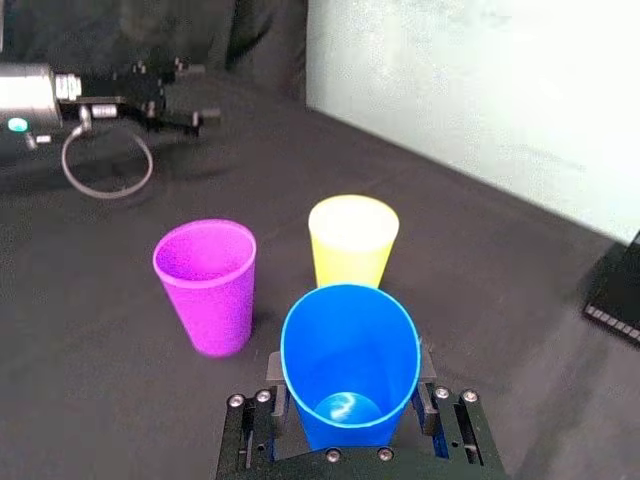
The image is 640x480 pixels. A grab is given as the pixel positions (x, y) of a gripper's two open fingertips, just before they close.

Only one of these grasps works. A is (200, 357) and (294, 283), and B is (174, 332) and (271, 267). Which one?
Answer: B

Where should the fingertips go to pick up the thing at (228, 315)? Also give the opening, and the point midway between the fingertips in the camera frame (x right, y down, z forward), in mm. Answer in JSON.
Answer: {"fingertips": [[145, 297], [272, 272]], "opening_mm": 85, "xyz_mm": [-76, 26, 266]}

